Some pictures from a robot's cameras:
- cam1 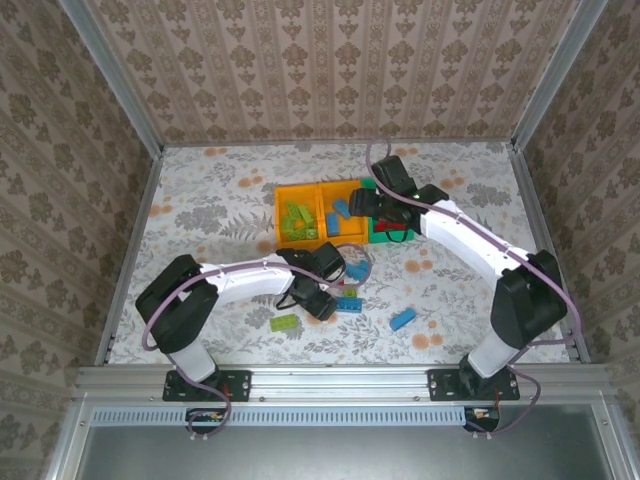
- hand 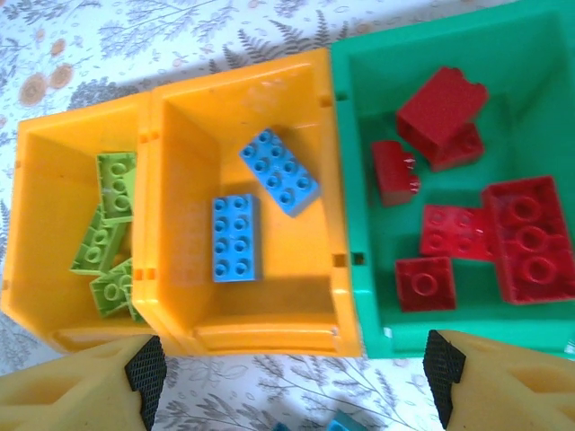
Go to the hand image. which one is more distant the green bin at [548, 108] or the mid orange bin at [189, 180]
The mid orange bin, I'd say.
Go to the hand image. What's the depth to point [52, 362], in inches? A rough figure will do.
3 inches from the camera.
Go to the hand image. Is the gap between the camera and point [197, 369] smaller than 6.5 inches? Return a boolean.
false
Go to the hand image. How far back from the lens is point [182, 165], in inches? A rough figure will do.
10 inches, roughly.
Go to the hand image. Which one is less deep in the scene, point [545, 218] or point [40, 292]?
Point [545, 218] sits closer.
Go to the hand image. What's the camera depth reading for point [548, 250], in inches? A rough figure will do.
I'd say 7 inches.
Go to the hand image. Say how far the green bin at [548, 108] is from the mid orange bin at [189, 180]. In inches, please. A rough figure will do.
Around 9 inches.
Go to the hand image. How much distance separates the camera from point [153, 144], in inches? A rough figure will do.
About 9 inches from the camera.
